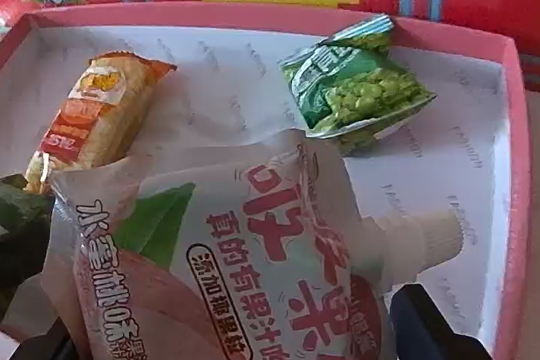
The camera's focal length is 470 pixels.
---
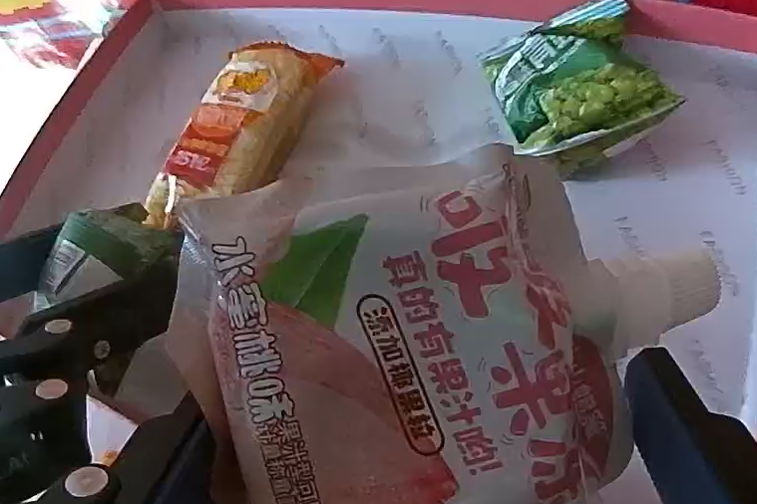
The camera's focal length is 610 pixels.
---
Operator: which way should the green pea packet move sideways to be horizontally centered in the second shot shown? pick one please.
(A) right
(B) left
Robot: B
